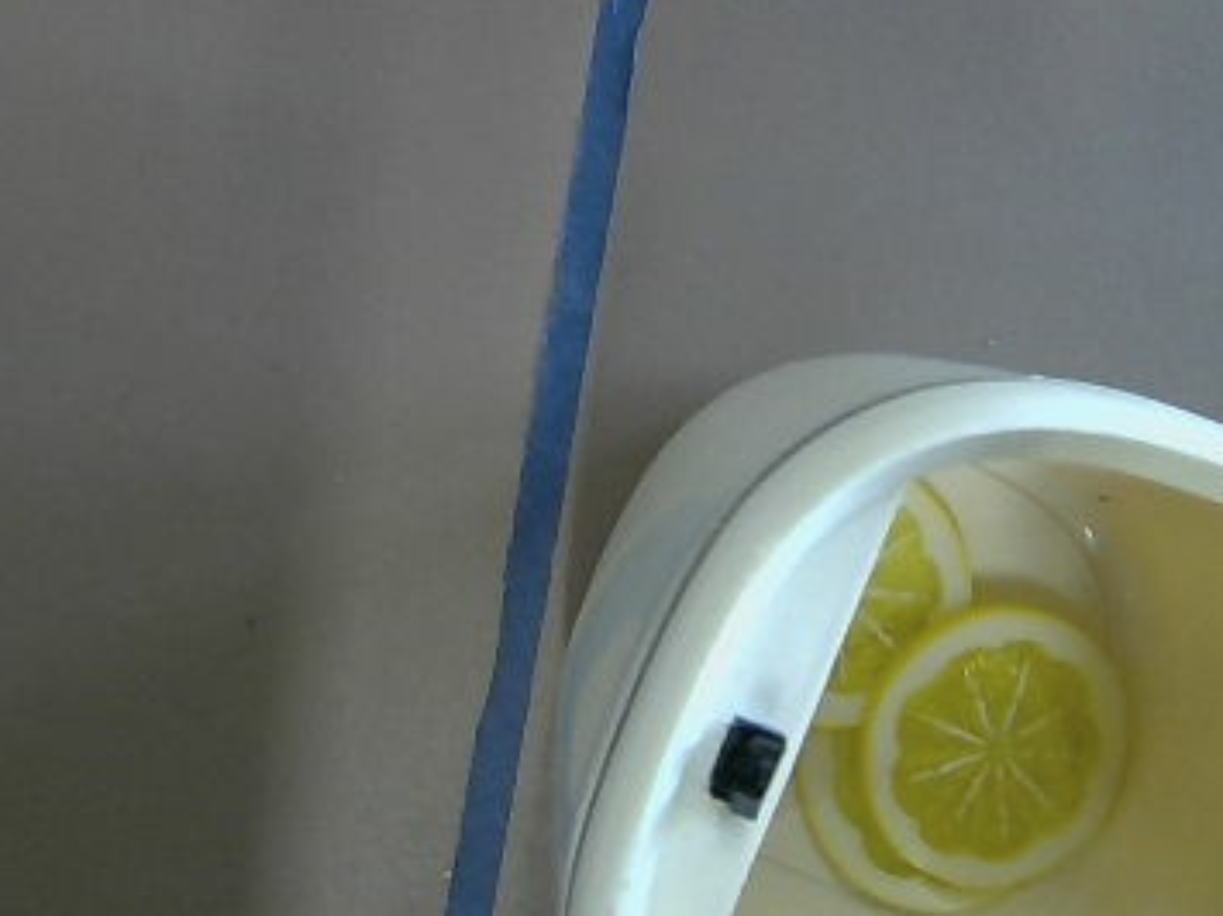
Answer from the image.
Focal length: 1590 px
(1) Find the true width of the lemon located at (997, 717). A rough figure will do.
Solution: 6 centimetres
(2) From the camera, how far is the lemon located at (997, 717)? A rough figure will do.
Solution: 34 centimetres
